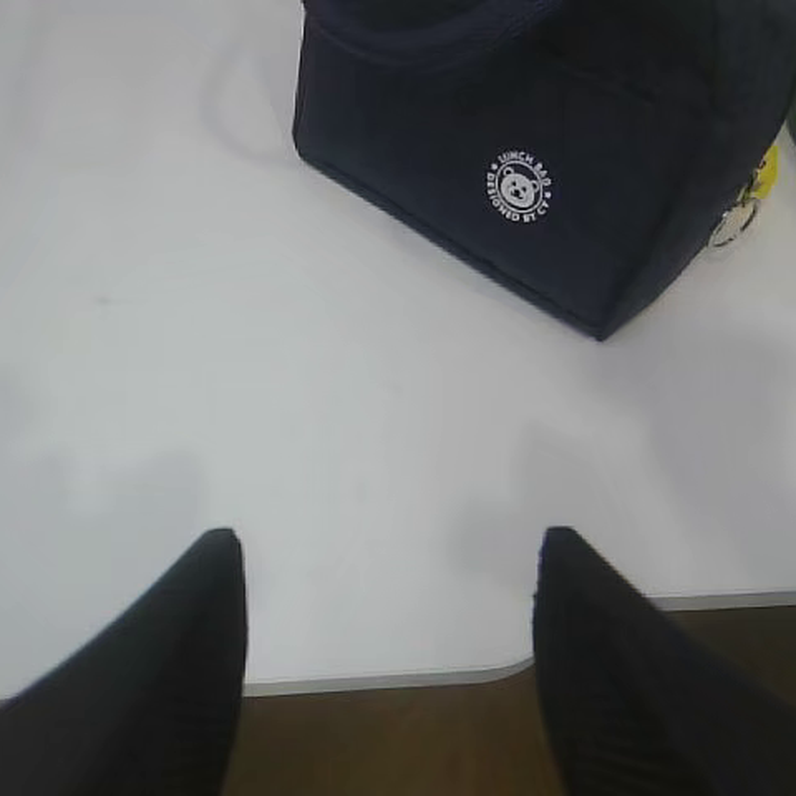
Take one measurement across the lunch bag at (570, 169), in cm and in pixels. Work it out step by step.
Actual size ≈ 21.3 cm
Endpoints: (320, 169), (753, 169)
Apparent size = 753 - 320 = 433 px
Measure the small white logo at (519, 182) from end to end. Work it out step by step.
Actual size ≈ 3.2 cm
Endpoints: (519, 151), (519, 221)
Apparent size = 221 - 151 = 70 px
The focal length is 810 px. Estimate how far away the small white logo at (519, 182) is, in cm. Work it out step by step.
Depth = focal length · actual size / apparent size = 810 · 3.2 / 70 = 37.0 cm
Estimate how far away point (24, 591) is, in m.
0.296
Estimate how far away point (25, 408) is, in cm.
34.0
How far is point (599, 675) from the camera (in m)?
0.090
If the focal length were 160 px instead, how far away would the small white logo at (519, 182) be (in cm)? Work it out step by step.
Depth = focal length · actual size / apparent size = 160 · 3.2 / 70 = 7.3 cm
